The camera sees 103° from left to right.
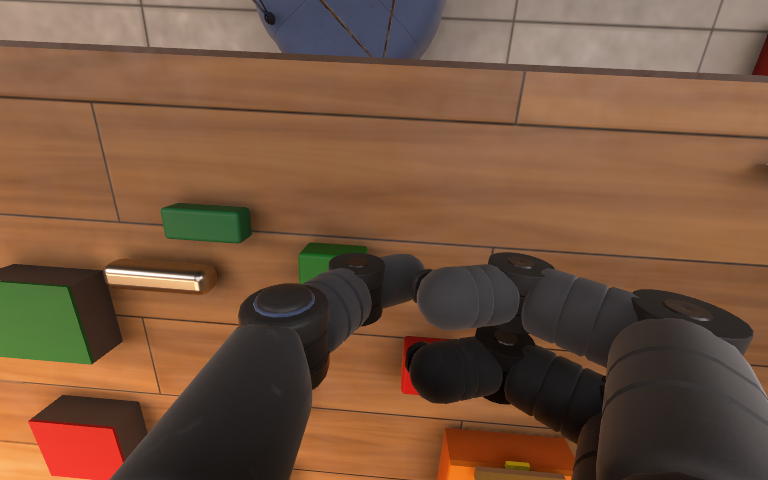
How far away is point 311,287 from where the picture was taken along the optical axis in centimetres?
10.6

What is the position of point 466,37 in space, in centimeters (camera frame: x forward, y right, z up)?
(98.1, 26.3, 64.6)

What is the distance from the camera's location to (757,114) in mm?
245

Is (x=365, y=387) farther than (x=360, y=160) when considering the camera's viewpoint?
Yes

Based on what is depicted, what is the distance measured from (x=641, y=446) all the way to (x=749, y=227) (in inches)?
14.59

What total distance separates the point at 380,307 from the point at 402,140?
17.7cm

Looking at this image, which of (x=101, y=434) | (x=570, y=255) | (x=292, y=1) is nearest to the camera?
(x=570, y=255)

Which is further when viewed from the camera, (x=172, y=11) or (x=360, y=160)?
(x=172, y=11)

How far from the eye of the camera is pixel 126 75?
0.860 feet

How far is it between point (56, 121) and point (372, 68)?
290 millimetres

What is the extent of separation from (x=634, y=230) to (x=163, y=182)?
44.0 centimetres

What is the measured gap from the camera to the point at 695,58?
96.6 cm

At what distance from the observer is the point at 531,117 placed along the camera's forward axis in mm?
255

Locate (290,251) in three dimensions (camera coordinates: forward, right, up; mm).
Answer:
(307, -93, -11)

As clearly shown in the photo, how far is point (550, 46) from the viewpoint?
0.977 meters

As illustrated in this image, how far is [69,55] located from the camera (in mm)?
259

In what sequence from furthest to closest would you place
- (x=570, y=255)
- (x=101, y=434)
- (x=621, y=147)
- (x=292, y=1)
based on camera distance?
(x=292, y=1)
(x=101, y=434)
(x=570, y=255)
(x=621, y=147)

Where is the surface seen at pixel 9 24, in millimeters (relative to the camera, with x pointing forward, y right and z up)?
(1042, -1269, 730)

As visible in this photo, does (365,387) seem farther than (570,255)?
Yes

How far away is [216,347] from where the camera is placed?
0.350 m

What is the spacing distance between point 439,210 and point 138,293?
1.089ft

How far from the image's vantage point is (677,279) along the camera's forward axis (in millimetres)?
294

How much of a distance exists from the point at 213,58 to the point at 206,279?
196 mm
